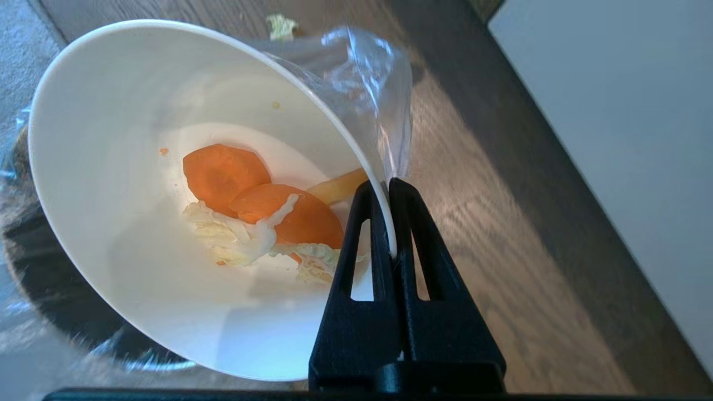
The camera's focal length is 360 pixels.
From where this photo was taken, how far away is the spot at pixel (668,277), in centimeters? ~38.8cm
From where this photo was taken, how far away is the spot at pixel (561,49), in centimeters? ~33.7cm
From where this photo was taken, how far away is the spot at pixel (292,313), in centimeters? ~14.8cm
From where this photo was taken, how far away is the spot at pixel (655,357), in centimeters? ~51.5cm
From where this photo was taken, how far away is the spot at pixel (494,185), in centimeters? ~51.1cm
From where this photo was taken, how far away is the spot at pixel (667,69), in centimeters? ~25.3cm
